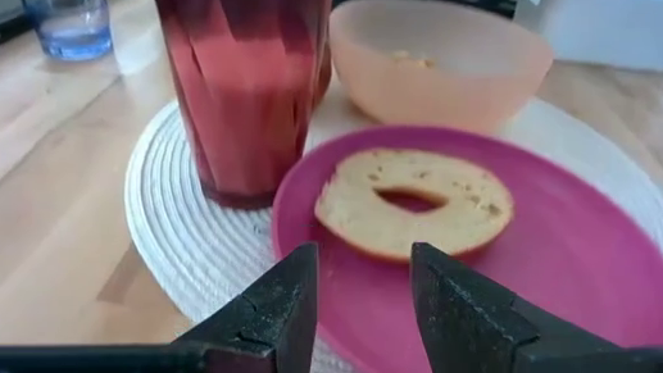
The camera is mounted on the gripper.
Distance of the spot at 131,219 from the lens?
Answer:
225 millimeters
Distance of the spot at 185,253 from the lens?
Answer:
212 millimeters
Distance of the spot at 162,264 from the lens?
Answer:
205 millimeters
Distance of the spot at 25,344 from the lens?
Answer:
168 millimeters
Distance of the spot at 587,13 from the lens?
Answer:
460 millimeters
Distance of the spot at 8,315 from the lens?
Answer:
176 millimeters
